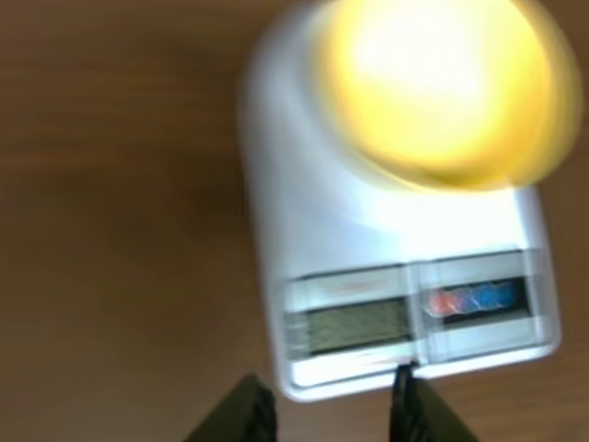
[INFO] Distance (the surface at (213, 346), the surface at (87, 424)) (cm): 6.8
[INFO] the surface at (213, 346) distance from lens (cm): 25.9
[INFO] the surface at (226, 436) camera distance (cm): 6.9
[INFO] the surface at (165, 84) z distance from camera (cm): 29.2
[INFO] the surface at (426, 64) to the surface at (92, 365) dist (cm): 22.9
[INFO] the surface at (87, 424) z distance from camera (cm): 24.3
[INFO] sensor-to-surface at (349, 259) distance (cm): 25.6
